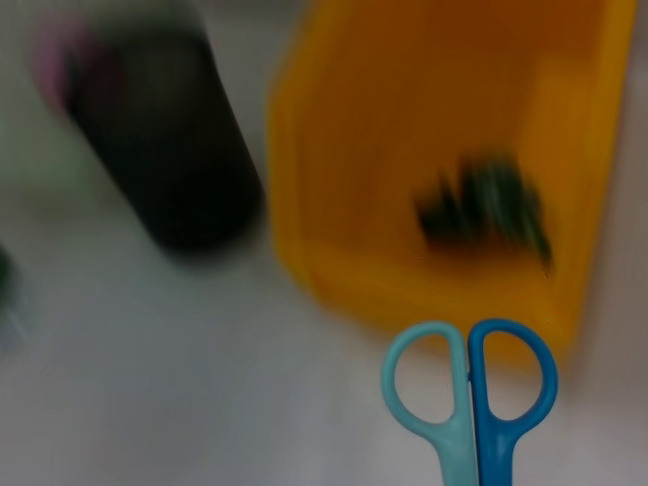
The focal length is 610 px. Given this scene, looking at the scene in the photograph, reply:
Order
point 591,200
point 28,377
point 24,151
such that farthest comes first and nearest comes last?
point 24,151 > point 28,377 > point 591,200

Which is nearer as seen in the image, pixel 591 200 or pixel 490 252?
pixel 591 200

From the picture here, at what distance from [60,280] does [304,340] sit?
0.617ft

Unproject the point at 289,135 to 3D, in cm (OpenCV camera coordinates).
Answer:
(-2.0, -5.4, 30.0)

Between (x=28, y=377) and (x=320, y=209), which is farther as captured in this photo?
(x=28, y=377)

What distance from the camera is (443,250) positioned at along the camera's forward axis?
14.49 inches

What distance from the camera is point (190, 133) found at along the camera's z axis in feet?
1.043

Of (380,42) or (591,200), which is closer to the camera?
(591,200)

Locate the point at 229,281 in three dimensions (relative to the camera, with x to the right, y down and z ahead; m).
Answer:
(-0.066, 0.025, 0.399)

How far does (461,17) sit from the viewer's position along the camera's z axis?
407 millimetres

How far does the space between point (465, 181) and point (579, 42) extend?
0.124 meters

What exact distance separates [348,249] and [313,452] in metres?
0.113

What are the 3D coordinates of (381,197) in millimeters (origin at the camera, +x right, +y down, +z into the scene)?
(32, -30, 391)

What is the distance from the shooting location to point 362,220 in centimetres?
37.6

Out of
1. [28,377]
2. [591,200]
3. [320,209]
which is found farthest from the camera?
[28,377]

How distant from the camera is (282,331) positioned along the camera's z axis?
0.371 metres

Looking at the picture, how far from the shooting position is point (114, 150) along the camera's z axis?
32.0 centimetres

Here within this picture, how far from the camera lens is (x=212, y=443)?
1.117ft

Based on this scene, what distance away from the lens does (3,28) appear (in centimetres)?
50.7

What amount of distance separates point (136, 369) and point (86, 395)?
0.108 feet

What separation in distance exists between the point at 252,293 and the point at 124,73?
0.150m

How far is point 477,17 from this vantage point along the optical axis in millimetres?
403

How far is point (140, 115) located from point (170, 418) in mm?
171
